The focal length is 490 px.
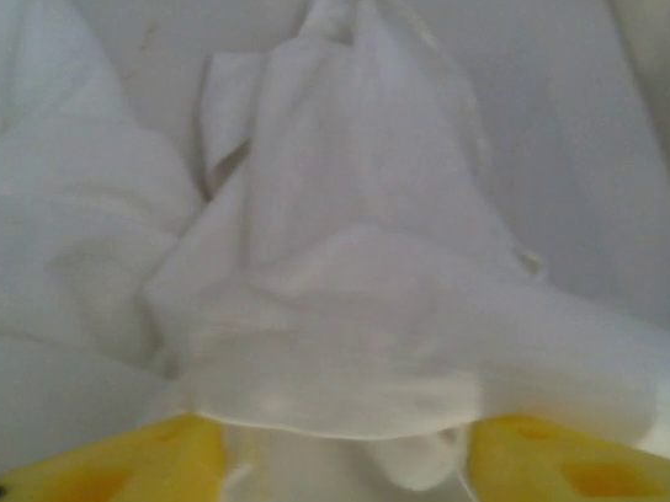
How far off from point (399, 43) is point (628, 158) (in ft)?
0.982

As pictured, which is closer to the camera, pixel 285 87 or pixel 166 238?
pixel 166 238

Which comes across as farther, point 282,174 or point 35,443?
point 282,174

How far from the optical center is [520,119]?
0.369 meters

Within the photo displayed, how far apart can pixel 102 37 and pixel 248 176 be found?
0.089m

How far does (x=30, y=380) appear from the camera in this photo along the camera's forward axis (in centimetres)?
12.6

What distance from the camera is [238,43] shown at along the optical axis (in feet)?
0.778

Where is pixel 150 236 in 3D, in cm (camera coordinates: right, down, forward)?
(-6.4, -0.5, 16.8)

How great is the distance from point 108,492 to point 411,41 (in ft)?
1.008

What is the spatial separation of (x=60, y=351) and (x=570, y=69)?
45.7 centimetres

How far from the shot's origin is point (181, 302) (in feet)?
0.535

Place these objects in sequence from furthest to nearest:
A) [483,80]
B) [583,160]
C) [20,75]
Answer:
[583,160] > [483,80] > [20,75]

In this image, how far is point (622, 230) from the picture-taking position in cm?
43.3

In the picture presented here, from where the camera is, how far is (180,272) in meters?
0.167

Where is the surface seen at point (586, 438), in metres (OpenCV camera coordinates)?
(0.040, 0.030, 0.076)

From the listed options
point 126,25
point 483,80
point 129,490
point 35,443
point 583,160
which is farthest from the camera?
point 583,160

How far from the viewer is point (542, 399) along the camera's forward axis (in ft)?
0.282

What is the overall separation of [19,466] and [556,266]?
344 mm

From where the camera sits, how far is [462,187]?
301 millimetres

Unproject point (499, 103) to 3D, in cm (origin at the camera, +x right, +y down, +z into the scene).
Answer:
(12.2, -10.9, 35.6)

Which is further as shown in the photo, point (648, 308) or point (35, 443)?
point (648, 308)

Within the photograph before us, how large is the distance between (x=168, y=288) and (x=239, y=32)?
0.142 meters

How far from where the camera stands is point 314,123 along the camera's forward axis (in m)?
0.190
